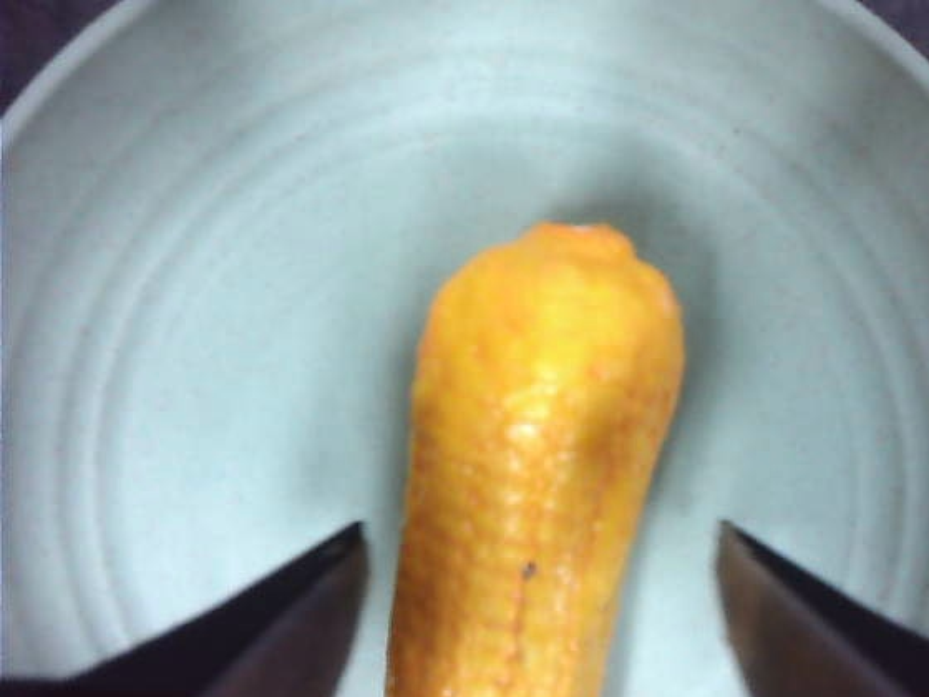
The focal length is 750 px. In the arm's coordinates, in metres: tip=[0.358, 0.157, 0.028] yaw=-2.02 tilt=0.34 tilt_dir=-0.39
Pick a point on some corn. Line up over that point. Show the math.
Corn: pixel (531, 516)
Spot straight below the gripper: (543, 540)
Error right in the picture ≈ -0.002 m
Error up in the picture ≈ 0.008 m
Picture right, in the arm's axes = (cos(yaw), sin(yaw)) = (cos(-2.02), sin(-2.02)) = (-0.434, -0.901)
Picture up, in the arm's axes = (-sin(yaw), cos(yaw)) = (0.901, -0.434)
Move = error right · picture right + error up · picture up = -0.002 · (-0.434, -0.901) + 0.008 · (0.901, -0.434) = (0.008, -0.002) m
New position = tip + move = (0.358, 0.157) + (0.008, -0.002) = (0.366, 0.155) m
Length of the move = √(0.008² + (-0.002)²) = 0.008 m
Lined up before the move (within 0.02 m)? 0.008 < 0.02, so yes
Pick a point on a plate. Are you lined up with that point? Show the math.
Plate: pixel (181, 332)
Spot straight below the gripper: (543, 540)
Error right in the picture ≈ -0.070 m
Error up in the picture ≈ 0.036 m
Picture right, in the arm's axes = (cos(yaw), sin(yaw)) = (cos(-2.02), sin(-2.02)) = (-0.434, -0.901)
Picture up, in the arm's axes = (-sin(yaw), cos(yaw)) = (0.901, -0.434)
Move = error right · picture right + error up · picture up = -0.070 · (-0.434, -0.901) + 0.036 · (0.901, -0.434) = (0.063, 0.047) m
New position = tip + move = (0.358, 0.157) + (0.063, 0.047) = (0.421, 0.204) m
Length of the move = √(0.063² + 0.047²) = 0.079 m
Lined up (within 0.02 m)? 0.079 ≥ 0.02, so no
